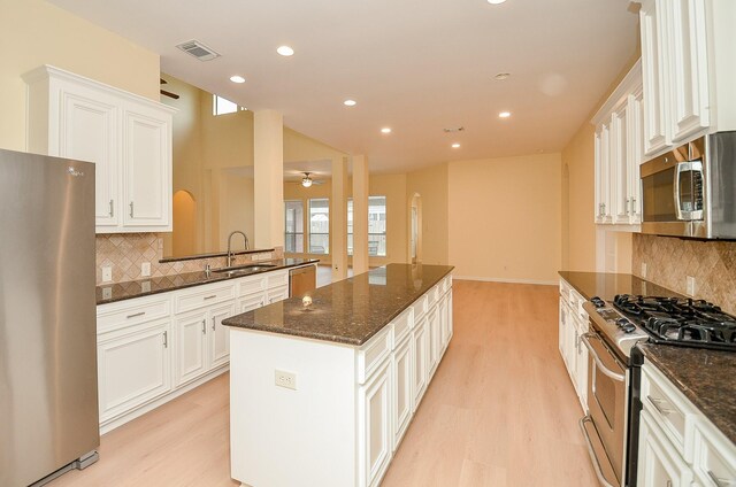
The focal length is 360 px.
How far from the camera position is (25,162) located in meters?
1.73

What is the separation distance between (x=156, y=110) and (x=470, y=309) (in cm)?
494

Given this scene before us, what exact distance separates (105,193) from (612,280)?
4046mm

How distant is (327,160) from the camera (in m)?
7.83

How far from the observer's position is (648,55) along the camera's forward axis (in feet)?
6.38

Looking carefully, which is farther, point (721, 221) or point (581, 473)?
point (581, 473)

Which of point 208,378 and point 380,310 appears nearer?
point 380,310

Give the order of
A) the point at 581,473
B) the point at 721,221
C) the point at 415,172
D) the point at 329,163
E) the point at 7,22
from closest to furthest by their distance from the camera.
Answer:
1. the point at 721,221
2. the point at 581,473
3. the point at 7,22
4. the point at 329,163
5. the point at 415,172

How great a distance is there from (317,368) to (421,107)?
4005mm

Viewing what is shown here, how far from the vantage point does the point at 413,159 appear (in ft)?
27.3

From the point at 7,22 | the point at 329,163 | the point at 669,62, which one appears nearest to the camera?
the point at 669,62

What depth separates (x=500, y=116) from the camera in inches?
200

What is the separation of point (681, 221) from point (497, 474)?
1.57m

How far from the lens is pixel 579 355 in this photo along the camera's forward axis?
102 inches

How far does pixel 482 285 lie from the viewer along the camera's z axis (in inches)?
316

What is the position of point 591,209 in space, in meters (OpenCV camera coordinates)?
(2.96, -0.45, 4.78)

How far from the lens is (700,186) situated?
4.69 feet

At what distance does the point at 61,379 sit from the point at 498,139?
6.51 meters

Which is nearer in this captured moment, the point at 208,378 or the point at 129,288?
the point at 129,288

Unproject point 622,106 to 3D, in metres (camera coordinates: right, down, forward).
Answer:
(1.87, -1.01, 2.65)

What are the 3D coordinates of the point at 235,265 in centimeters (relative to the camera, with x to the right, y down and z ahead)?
(-147, 25, 400)

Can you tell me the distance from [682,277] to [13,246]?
3.82 metres

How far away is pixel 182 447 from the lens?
221 cm
